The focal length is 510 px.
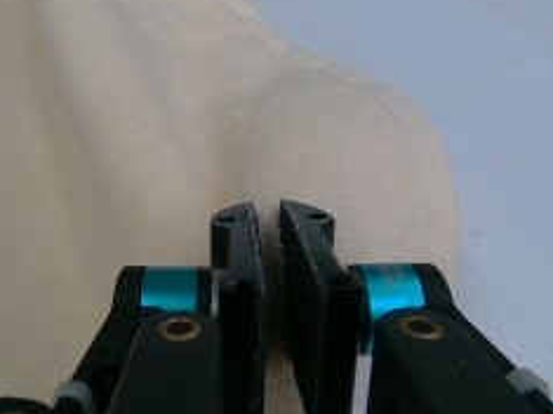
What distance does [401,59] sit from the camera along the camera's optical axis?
29.5cm

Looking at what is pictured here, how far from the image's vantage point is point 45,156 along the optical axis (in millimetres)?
250

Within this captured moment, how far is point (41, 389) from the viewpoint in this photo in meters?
0.182

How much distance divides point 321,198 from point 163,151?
2.42 inches

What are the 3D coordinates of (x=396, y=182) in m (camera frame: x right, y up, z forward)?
(0.034, 0.007, 0.155)

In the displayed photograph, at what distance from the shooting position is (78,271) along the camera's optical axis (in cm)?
21.3

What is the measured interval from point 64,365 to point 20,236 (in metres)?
0.070

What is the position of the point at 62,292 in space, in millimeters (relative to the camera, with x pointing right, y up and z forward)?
(-91, -37, 207)

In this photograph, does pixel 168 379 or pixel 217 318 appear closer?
pixel 168 379

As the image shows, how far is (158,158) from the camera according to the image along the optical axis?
6.70 inches

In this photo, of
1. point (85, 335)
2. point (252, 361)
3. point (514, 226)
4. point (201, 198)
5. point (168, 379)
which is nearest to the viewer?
point (168, 379)

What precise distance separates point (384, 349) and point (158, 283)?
0.123 ft

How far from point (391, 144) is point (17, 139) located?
198 mm

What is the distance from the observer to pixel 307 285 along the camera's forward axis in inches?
3.46

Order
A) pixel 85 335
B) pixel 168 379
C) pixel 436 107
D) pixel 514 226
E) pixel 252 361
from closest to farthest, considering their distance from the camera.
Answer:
pixel 168 379, pixel 252 361, pixel 85 335, pixel 514 226, pixel 436 107

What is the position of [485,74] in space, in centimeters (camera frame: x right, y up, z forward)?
(11.0, 7.1, 29.2)

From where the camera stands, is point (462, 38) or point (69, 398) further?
point (462, 38)

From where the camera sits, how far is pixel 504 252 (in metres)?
0.230

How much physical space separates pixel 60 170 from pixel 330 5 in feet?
0.615

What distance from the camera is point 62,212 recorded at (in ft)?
0.757

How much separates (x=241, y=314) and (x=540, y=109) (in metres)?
0.251

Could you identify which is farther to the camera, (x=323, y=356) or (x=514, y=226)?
(x=514, y=226)

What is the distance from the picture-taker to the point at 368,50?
0.977 feet
